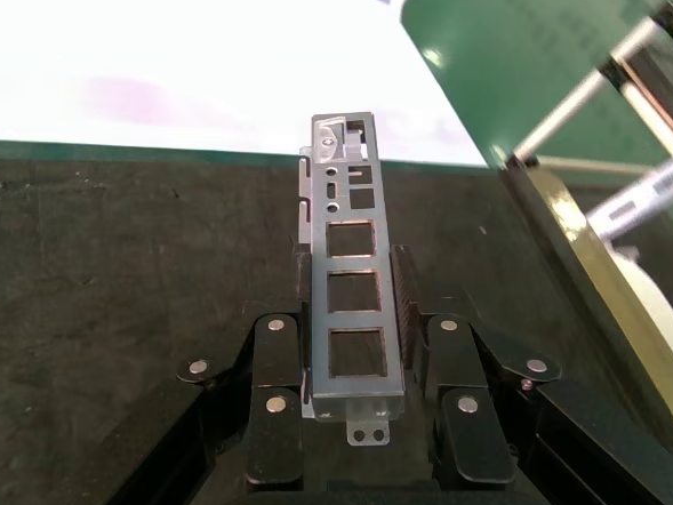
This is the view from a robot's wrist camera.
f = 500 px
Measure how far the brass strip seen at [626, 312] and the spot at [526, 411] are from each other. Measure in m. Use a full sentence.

The segment joining the brass strip seen at [626, 312] and the spot at [526, 411] has a length of 0.279 meters.

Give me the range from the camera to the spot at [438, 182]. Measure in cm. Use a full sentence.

The depth of the spot at [438, 182] is 35.1 centimeters.

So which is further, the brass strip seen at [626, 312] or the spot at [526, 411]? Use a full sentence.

For the brass strip seen at [626, 312] versus the spot at [526, 411], the deeper object is the brass strip seen at [626, 312].

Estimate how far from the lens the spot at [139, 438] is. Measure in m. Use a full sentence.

The camera is separated from the spot at [139, 438] by 0.087 meters.

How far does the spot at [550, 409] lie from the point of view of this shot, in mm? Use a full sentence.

Relative to the camera, the spot at [550, 409] sits at a depth of 98 millimeters.

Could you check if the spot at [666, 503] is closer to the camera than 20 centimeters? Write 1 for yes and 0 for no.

1

